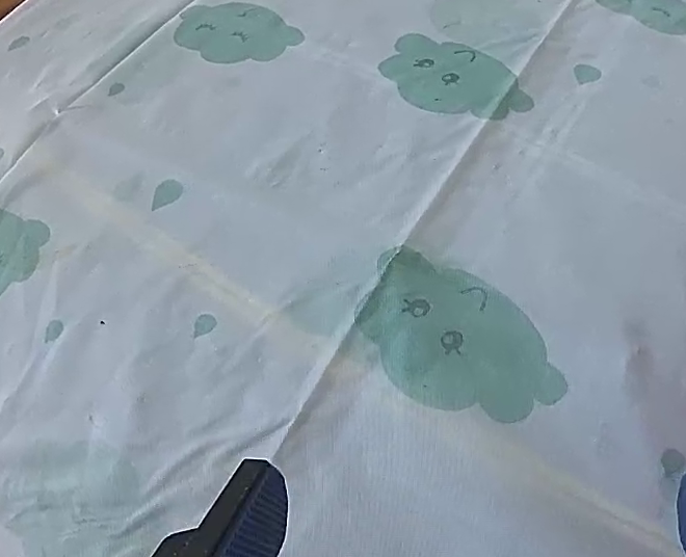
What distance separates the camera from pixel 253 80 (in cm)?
26.0

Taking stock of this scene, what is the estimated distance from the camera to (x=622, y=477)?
0.15 m

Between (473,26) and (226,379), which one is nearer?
(226,379)

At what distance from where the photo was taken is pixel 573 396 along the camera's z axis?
6.70 inches

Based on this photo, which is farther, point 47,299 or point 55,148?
point 55,148

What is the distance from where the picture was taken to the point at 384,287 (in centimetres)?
19.7

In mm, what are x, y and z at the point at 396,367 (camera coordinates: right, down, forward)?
(15, 25, 182)

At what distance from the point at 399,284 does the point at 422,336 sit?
0.063ft

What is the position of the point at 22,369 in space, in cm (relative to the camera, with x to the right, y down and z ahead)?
(-11.1, 2.9, 19.7)

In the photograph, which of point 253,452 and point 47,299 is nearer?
point 253,452

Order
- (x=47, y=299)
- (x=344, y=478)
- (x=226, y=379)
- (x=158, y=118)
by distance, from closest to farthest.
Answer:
(x=344, y=478) → (x=226, y=379) → (x=47, y=299) → (x=158, y=118)

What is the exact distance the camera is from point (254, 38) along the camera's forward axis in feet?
0.91

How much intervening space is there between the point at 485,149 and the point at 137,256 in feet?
0.42

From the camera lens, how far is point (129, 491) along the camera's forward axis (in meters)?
0.17

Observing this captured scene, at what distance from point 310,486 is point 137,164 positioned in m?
0.14

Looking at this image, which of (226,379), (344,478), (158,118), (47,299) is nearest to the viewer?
(344,478)

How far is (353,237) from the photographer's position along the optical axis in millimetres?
209

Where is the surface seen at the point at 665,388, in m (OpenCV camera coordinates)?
(0.093, 0.032, 0.167)

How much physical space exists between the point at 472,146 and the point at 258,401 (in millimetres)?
118

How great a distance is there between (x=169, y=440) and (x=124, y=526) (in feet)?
0.10

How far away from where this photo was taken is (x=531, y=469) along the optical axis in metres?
0.16

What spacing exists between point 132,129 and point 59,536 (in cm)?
16.0

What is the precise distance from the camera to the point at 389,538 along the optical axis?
156 mm
